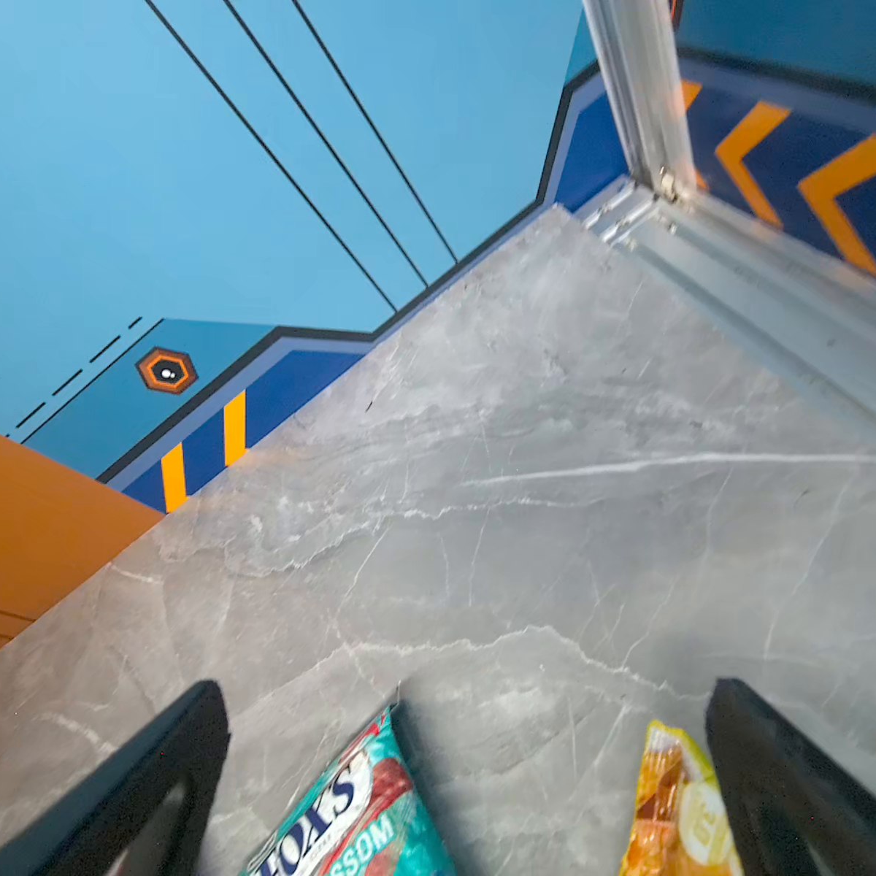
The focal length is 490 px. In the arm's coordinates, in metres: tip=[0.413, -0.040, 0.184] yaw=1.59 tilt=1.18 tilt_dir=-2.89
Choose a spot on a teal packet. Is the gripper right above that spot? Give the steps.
Teal packet: at (357, 810)
Spot straight below the gripper: (654, 771)
Error right in the image ≈ -0.134 m
Error up in the image ≈ -0.010 m
Image right, in the arm's axes = (cos(yaw), sin(yaw)) = (cos(1.59), sin(1.59)) = (-0.019, 1.000)
Image up, in the arm's axes = (-sin(yaw), cos(yaw)) = (-1.000, -0.019)
Move = error right × image right + error up × image up = -0.134 × (-0.019, 1.000) + (-0.010) × (-1.000, -0.019) = (0.013, -0.134) m
Goal = tip + move = (0.413, -0.040) + (0.013, -0.134) = (0.426, -0.174) m
Length of the move = √(0.013² + (-0.134)²) = 0.135 m
Lined up (within 0.02 m)? 0.135 ≥ 0.02, so no
